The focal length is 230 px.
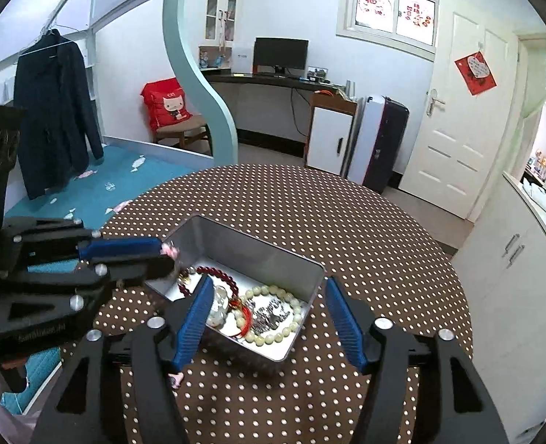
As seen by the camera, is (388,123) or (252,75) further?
(252,75)

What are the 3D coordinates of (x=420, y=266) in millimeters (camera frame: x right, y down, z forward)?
(217, 65, 278)

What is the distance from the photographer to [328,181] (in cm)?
43.9

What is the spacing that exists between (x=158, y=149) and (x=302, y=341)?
1100 mm

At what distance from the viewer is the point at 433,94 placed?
128.3 centimetres

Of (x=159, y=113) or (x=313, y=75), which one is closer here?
(x=159, y=113)

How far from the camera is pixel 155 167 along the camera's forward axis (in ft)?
3.170

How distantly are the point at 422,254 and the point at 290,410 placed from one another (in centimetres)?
28.7

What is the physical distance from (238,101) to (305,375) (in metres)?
2.539

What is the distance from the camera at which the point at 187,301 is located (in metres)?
0.090

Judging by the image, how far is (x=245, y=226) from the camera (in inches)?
12.54

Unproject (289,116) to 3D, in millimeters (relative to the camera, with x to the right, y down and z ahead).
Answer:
(168, -1056, 2098)

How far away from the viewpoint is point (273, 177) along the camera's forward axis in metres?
0.432

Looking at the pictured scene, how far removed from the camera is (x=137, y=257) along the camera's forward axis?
111mm

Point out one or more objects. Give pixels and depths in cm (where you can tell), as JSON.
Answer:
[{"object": "dark red bead string", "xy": [220, 275]}, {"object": "metal tin", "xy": [308, 267], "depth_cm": 19.5}, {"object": "pale bead bracelet", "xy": [274, 315]}]

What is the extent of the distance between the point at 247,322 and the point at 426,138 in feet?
6.762

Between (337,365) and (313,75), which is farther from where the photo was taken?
(313,75)

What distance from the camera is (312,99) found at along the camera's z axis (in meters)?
1.342
